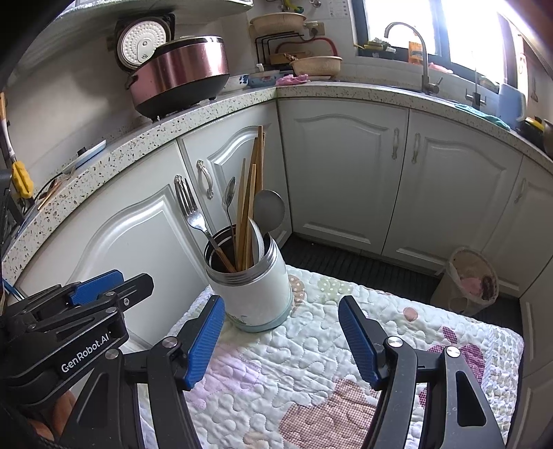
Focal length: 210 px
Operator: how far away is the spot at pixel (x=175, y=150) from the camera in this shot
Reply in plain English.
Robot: The range from the camera to the spot at pixel (x=175, y=150) is 383 mm.
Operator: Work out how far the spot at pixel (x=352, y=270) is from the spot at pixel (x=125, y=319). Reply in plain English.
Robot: Taking depth into account, the spot at pixel (x=352, y=270) and the spot at pixel (x=125, y=319) are 899 mm apart.
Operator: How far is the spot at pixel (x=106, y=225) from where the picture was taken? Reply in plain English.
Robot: The z-distance from the camera to the spot at pixel (x=106, y=225) is 295 mm.
